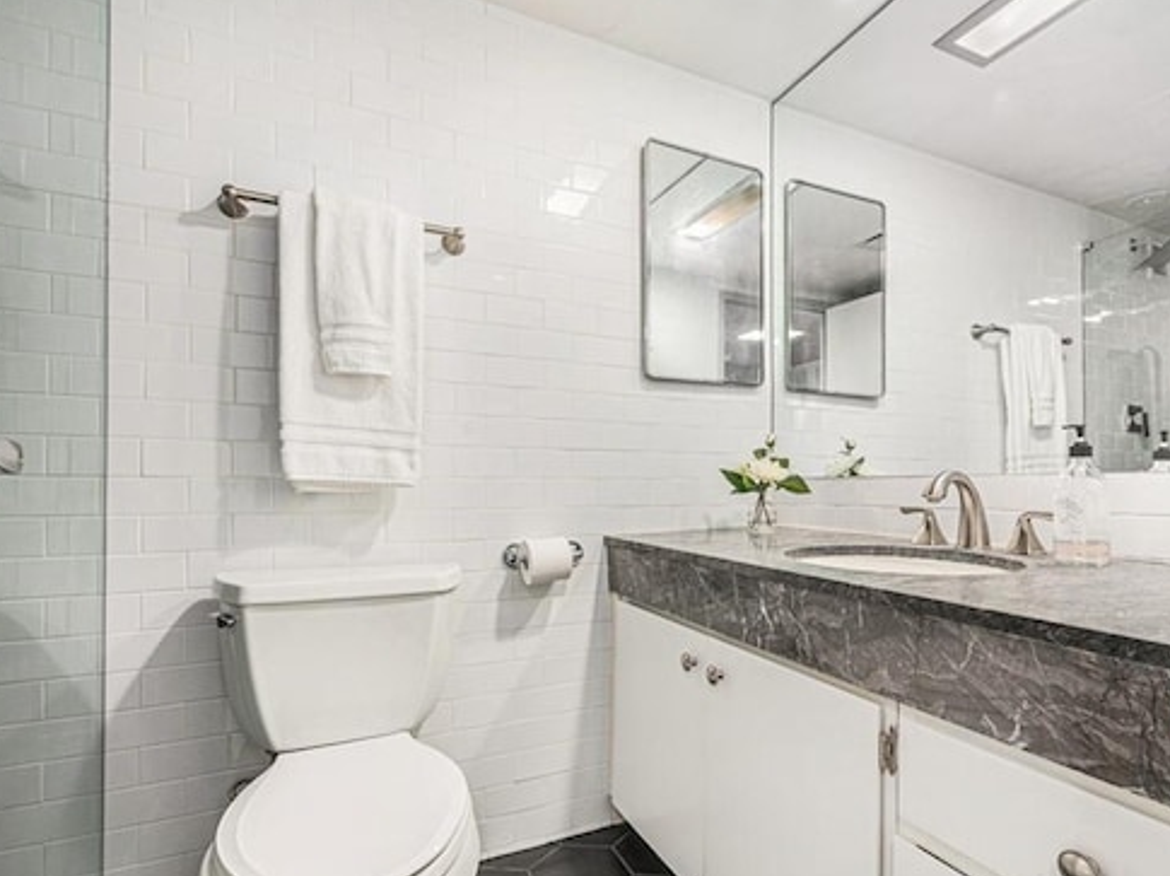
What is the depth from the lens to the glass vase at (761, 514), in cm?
194.1
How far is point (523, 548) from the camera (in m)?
1.730
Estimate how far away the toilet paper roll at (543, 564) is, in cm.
170.4
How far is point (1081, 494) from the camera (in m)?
1.201
